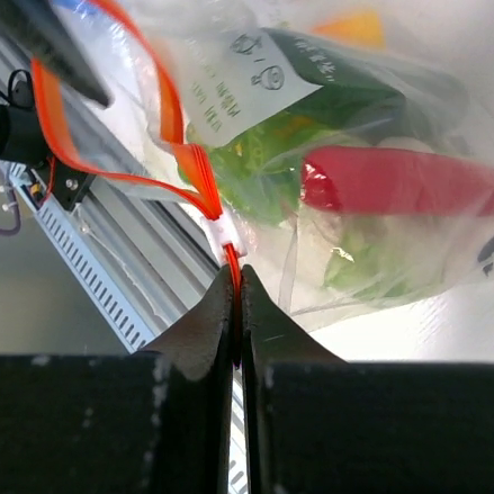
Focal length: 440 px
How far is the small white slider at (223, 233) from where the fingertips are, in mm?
22 mm

